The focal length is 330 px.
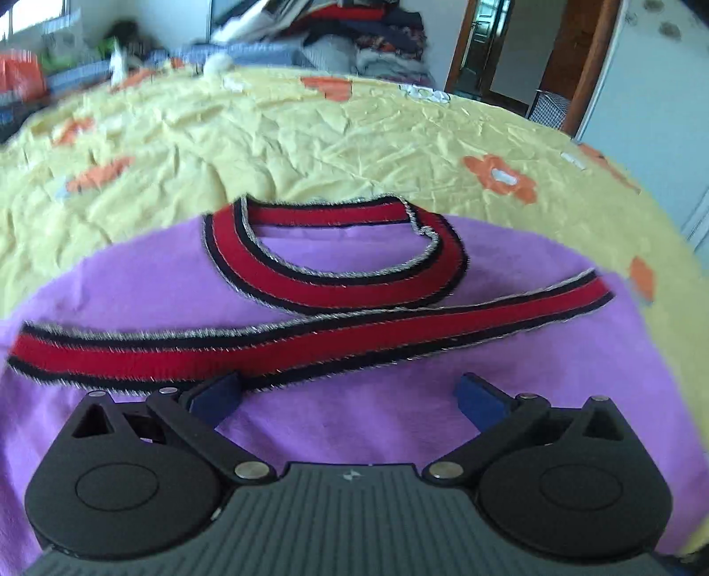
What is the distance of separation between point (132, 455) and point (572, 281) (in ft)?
0.938

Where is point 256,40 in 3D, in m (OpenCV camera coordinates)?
(-0.515, -1.416, 1.356)

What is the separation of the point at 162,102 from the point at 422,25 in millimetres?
1967

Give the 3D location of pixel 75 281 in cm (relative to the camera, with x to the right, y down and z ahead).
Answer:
(-17.8, -1.1, 16.0)

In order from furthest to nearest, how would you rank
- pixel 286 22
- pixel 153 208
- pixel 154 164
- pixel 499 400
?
pixel 286 22
pixel 154 164
pixel 153 208
pixel 499 400

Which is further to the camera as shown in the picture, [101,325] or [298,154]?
[298,154]

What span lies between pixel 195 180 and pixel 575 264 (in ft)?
1.123

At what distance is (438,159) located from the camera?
1.096 ft

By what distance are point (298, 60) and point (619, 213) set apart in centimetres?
85.5

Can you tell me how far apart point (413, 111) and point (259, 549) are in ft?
1.727

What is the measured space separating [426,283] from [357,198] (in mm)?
98

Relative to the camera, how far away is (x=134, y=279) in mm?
168

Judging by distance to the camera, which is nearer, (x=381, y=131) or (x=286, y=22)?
(x=381, y=131)

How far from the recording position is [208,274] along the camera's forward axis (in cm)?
17.9

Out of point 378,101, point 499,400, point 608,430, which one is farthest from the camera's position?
point 378,101

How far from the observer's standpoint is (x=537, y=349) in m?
0.177

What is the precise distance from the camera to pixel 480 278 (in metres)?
0.210

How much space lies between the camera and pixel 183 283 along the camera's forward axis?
172mm

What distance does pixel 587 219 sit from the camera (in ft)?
1.044

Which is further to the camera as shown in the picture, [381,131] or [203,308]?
[381,131]

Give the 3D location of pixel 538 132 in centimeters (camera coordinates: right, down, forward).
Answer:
(36.7, -32.3, 50.9)

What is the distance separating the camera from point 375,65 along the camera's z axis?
1.546 meters

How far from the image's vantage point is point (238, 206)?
211mm
